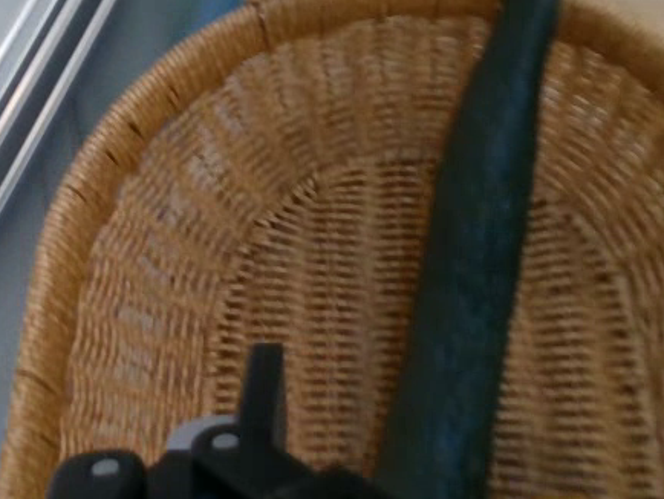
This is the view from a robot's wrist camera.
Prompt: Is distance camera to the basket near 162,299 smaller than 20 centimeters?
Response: no

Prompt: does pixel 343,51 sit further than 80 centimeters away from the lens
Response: no

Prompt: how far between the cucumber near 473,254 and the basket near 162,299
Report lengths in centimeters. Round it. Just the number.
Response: 13

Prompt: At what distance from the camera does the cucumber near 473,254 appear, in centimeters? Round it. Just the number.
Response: 32

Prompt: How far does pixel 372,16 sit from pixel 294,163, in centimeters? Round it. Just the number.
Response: 7

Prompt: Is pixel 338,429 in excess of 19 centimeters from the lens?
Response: yes

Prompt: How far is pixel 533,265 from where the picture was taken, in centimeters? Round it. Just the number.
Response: 37

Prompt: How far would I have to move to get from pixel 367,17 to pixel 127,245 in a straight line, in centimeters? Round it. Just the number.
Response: 13

